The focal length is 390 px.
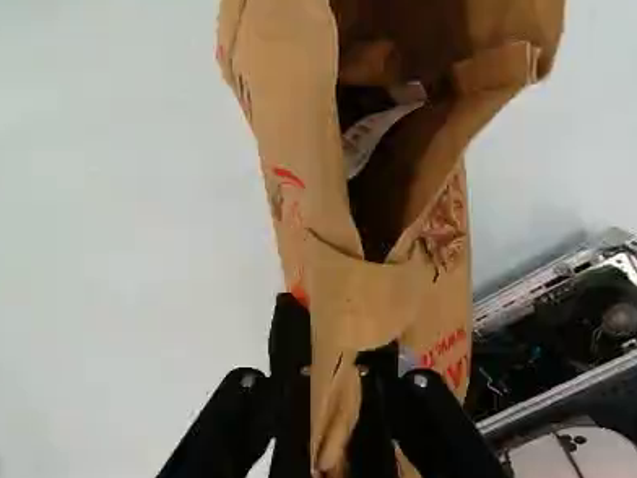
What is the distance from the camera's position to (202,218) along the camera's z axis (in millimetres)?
759

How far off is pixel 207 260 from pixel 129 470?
0.597 metres

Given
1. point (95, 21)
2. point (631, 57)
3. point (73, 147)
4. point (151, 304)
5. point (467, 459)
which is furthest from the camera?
point (151, 304)

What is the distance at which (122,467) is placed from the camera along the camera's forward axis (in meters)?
0.974

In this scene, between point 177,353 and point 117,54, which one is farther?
point 177,353

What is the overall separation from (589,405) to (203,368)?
2.312 ft

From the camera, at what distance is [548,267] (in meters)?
0.652

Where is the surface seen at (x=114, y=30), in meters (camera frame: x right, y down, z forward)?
(-0.360, -0.368, 0.671)

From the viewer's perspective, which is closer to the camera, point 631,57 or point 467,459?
point 467,459

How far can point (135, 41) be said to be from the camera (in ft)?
2.206

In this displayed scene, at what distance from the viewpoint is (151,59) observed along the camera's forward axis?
2.226ft

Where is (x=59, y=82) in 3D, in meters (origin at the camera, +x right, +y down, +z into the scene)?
(-0.479, -0.290, 0.711)

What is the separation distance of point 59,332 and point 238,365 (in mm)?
405

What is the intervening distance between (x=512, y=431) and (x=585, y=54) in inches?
23.05

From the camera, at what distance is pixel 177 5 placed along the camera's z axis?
64.6cm

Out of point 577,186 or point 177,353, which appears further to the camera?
point 177,353

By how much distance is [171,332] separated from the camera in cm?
84.4

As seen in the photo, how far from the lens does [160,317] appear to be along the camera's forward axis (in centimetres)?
83.6

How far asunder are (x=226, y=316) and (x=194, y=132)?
0.372 metres

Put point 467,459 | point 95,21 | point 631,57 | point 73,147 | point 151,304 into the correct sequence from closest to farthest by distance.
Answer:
point 467,459, point 631,57, point 95,21, point 73,147, point 151,304

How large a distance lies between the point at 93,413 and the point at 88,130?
64.9 cm

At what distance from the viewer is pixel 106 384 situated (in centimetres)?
90.5

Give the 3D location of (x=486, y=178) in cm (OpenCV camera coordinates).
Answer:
(30.1, -10.9, 67.8)
